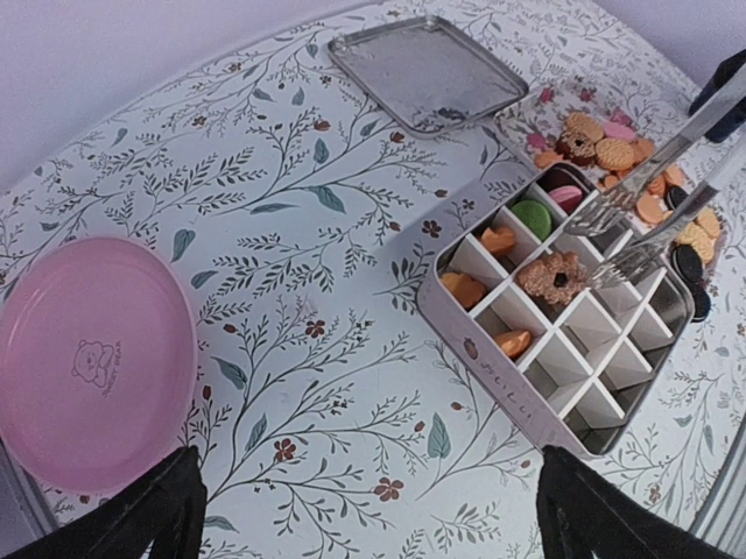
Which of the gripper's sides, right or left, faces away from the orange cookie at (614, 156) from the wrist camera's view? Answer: Left.
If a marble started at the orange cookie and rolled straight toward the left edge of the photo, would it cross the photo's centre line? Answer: Yes.
